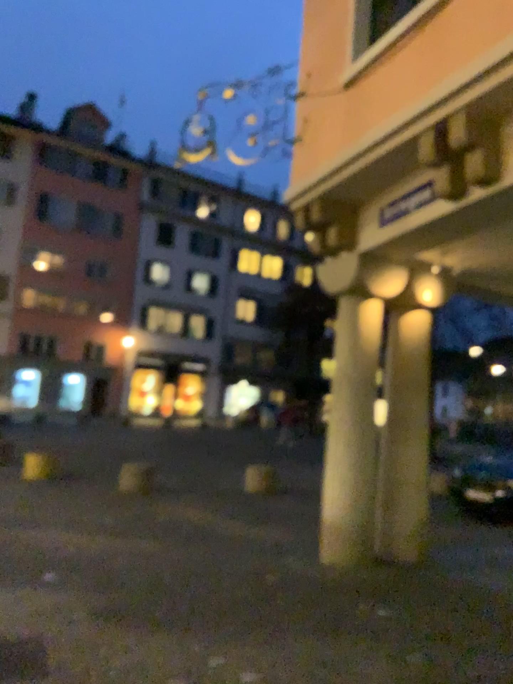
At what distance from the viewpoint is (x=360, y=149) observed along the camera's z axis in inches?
194

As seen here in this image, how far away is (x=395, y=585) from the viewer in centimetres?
493

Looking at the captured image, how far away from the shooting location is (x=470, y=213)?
4.40 m

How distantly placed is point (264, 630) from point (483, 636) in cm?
151

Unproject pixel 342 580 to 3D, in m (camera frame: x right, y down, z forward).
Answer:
(0.73, 2.06, 4.89)

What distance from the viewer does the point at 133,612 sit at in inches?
146

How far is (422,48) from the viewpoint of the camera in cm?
433

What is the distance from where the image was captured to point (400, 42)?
459 cm

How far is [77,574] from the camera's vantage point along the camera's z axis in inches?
173

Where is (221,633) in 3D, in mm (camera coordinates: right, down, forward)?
(-199, 1764, 3441)

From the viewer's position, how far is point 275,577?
4688 millimetres

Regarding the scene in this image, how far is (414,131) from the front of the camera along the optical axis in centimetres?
421

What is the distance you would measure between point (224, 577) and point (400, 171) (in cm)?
354

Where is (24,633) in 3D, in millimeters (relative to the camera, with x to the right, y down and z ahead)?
(-1322, 1706, 3328)
